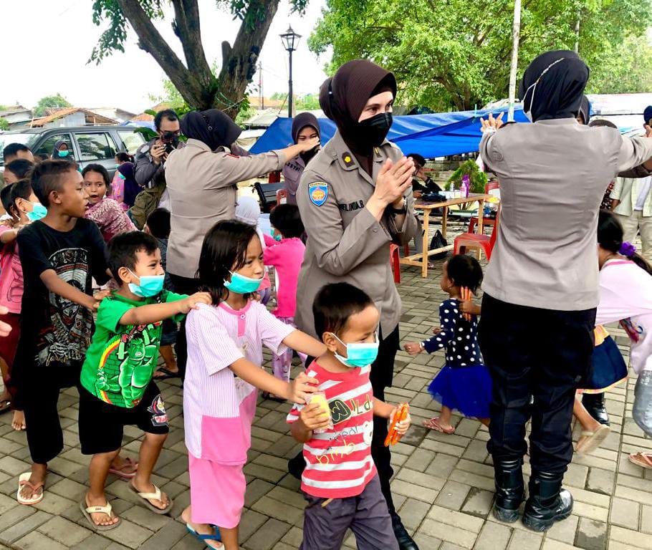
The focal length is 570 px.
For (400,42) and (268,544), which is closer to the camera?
(268,544)

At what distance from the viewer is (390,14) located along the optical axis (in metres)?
19.8

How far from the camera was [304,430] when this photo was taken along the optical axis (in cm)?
187

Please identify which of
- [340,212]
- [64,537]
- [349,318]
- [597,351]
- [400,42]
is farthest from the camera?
[400,42]

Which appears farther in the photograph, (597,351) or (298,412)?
(597,351)

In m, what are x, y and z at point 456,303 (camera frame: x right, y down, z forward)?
(0.79, 0.17, 3.46)

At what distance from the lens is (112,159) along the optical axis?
32.0 ft

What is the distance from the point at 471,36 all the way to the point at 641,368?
67.0ft

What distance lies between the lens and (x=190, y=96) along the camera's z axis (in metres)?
8.14

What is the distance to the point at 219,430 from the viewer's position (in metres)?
2.30

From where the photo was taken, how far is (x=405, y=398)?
4164 mm

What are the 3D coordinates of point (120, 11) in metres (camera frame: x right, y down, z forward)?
(-2.92, -3.73, 8.11)

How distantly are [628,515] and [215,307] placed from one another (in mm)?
2231

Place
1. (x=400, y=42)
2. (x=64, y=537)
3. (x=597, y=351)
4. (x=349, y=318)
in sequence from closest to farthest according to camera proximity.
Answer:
(x=349, y=318) → (x=64, y=537) → (x=597, y=351) → (x=400, y=42)

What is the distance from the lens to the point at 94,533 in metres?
2.75

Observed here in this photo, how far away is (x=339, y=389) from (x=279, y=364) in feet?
7.17

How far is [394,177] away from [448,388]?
1.87 meters

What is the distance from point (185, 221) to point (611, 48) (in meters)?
26.3

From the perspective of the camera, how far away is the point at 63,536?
273 centimetres

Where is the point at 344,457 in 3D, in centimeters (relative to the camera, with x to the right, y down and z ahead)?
(6, 65, 203)

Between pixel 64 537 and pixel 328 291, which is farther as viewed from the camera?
pixel 64 537

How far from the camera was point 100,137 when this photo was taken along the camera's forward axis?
996 centimetres

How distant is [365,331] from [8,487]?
244 cm
